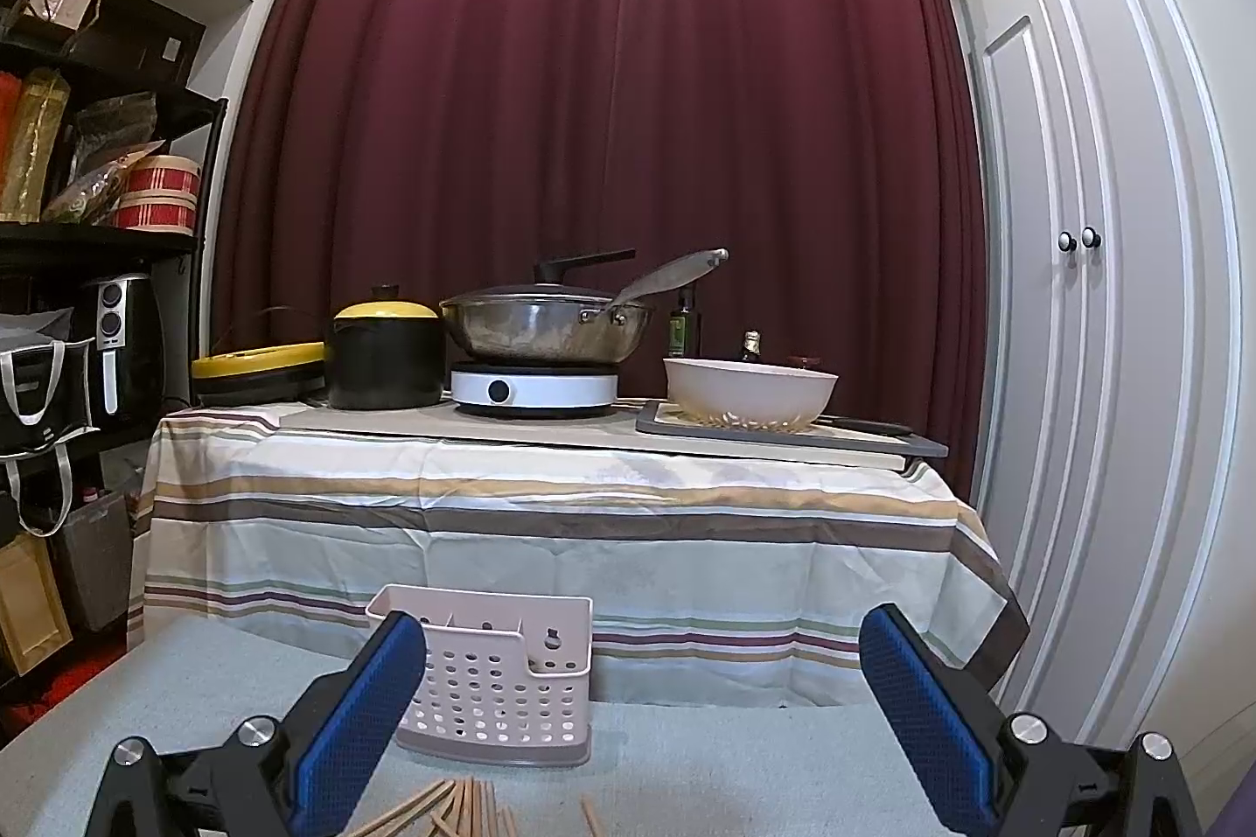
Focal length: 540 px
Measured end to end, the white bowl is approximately 209 millimetres.
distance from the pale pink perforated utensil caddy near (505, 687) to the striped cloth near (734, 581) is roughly 289 millimetres
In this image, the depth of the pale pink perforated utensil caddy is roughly 402 millimetres.
